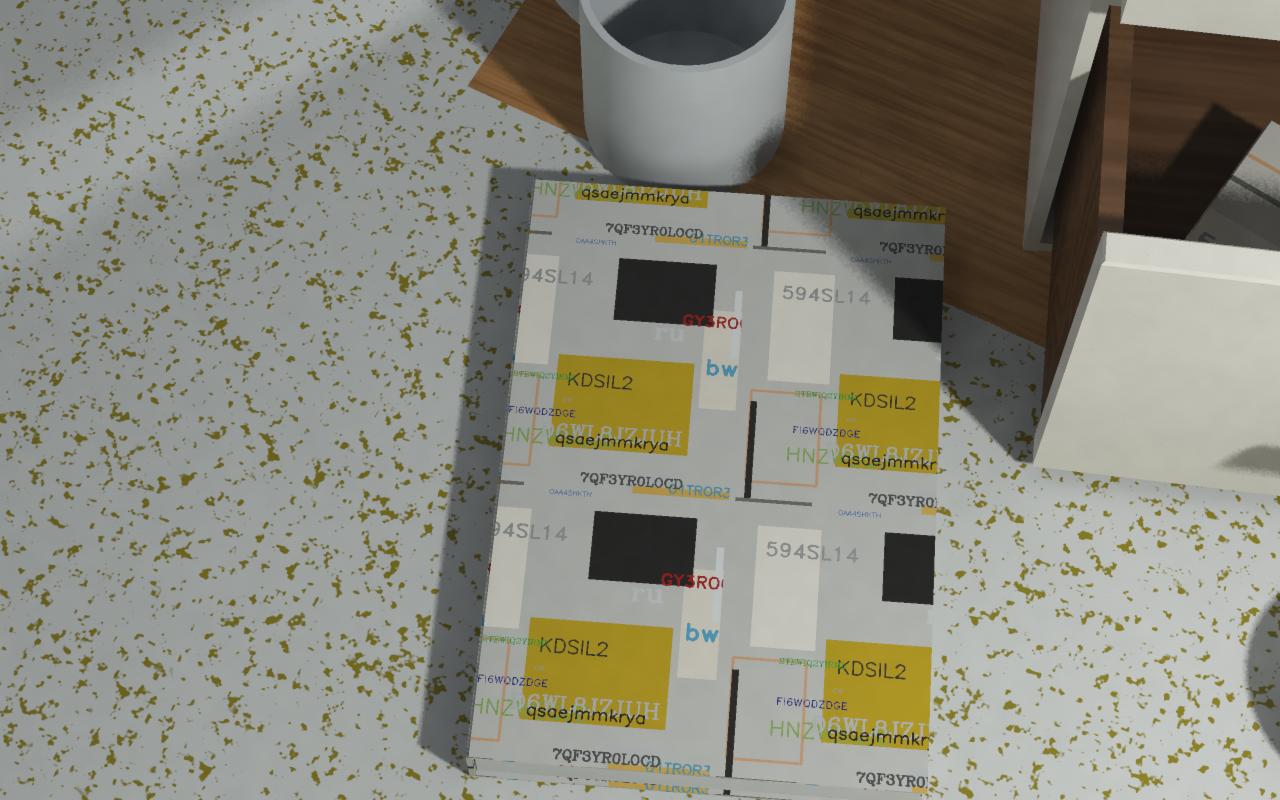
Please tell me the depth of the book at (x=716, y=498) as seen from the camera. A rough figure will do.
Answer:
Around 854 millimetres.
How far does the camera sit from pixel (x=641, y=266)? A rough figure will do.
Answer:
Somewhere near 894 millimetres.
From this vantage point, how far off is pixel (x=956, y=566)? A rough figure will do.
Answer:
866 millimetres from the camera.
How far is pixel (x=246, y=359) from where the picture was taken? A rough figure will do.
Answer:
Pixel (x=246, y=359) sits about 903 millimetres away.
Find the depth of pixel (x=739, y=495). A rough figure will do.
Answer:
Pixel (x=739, y=495) sits about 854 millimetres away.
how far is the book at (x=716, y=498) from pixel (x=398, y=90) in real life
A rough figure will do.
Answer:
They're about 221 millimetres apart.
Depth estimate for pixel (x=771, y=125), please. A rough figure will do.
Answer:
About 915 millimetres.
